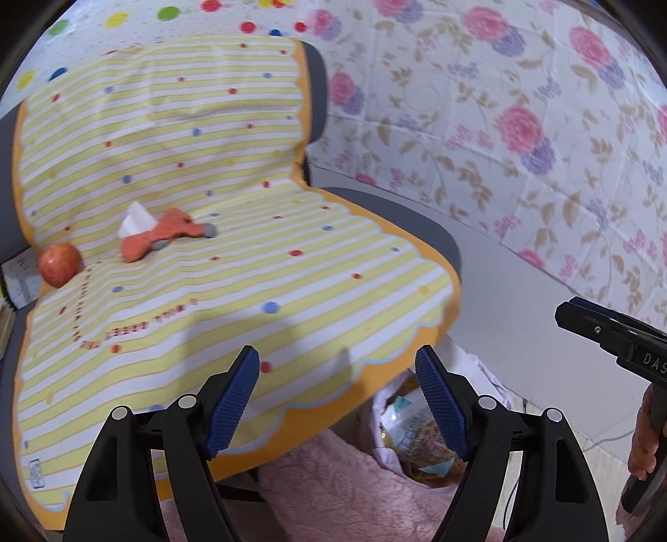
Operator: What is the true 3D distance from point [299, 247] to point [451, 314]?
Robot: 20.7 cm
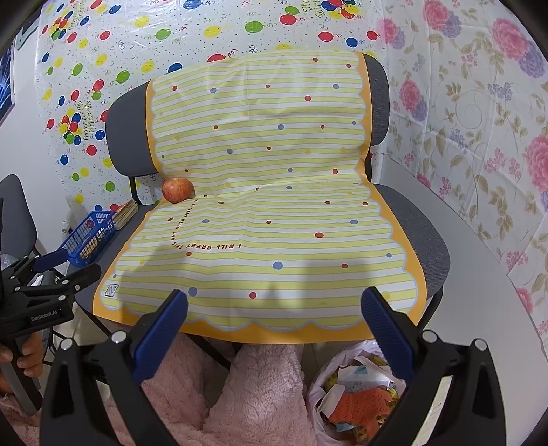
Operator: What is the true 3D distance from point [261, 376] to point [314, 324]?
Robot: 14.5 cm
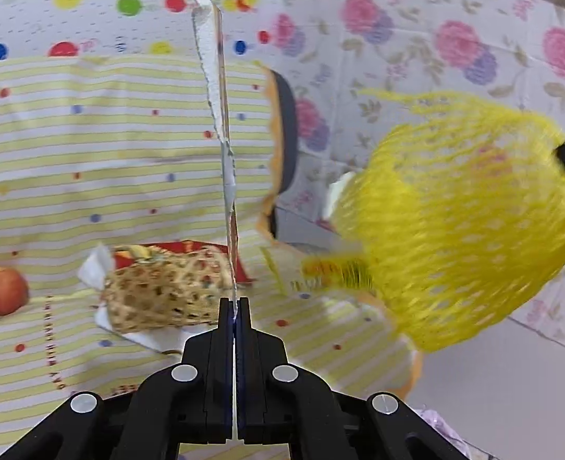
Operator: What is the true 3D distance from point [81, 374] to point [149, 425]?
Robot: 28.6 cm
